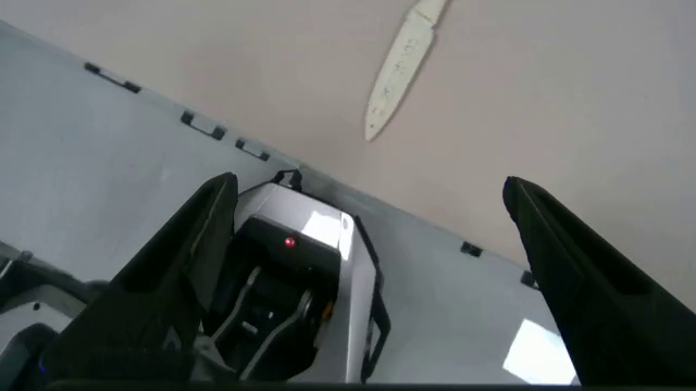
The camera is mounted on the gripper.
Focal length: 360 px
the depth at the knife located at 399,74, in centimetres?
~26.9 cm
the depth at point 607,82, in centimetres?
~24.6 cm
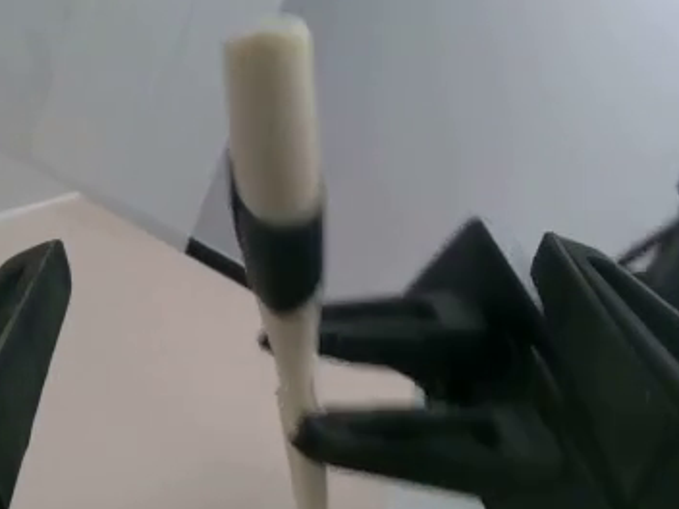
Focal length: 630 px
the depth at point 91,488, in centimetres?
~44.0 cm
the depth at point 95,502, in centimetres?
~43.2 cm
